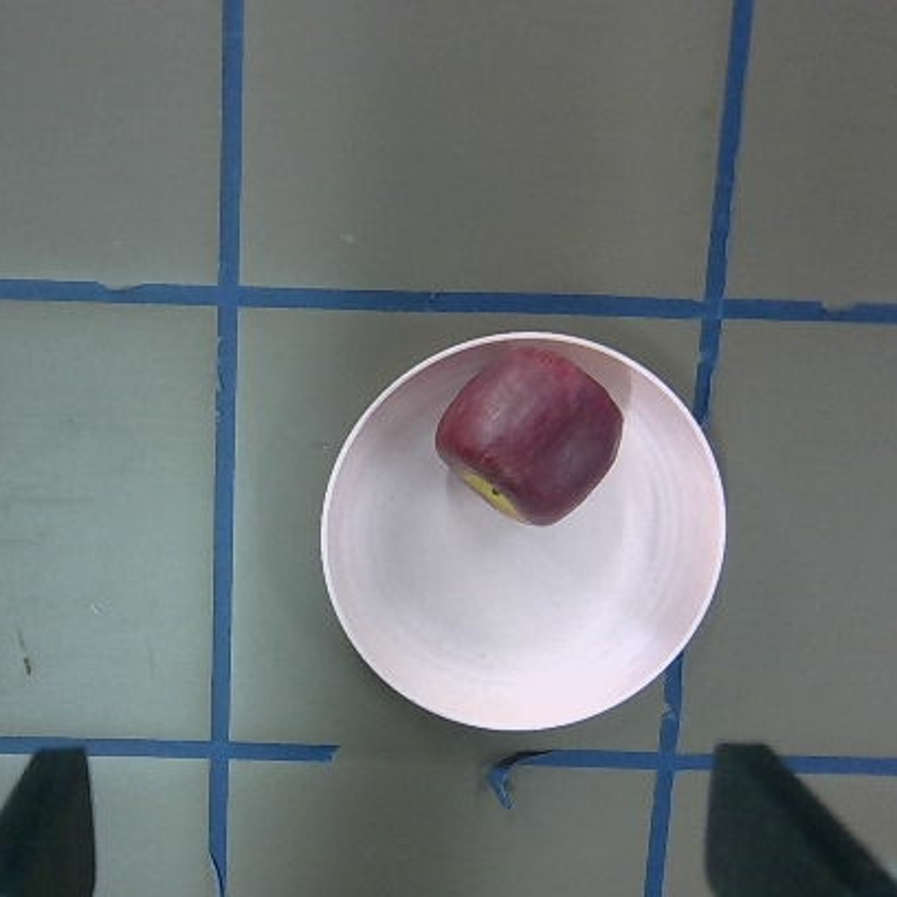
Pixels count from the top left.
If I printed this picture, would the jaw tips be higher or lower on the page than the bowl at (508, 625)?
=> In the picture, the jaw tips appear lower than the bowl at (508, 625).
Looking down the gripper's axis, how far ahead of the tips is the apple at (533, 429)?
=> The apple at (533, 429) is 29.2 cm ahead.
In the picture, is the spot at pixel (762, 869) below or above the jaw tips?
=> In the picture, the spot at pixel (762, 869) is below the jaw tips.
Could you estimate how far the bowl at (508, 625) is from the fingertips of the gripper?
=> About 37.6 cm straight-line.
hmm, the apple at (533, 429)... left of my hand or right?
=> That's right.
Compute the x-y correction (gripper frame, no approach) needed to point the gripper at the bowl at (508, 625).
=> The gripper should go 7.5 cm to the right and 8.8 cm down.
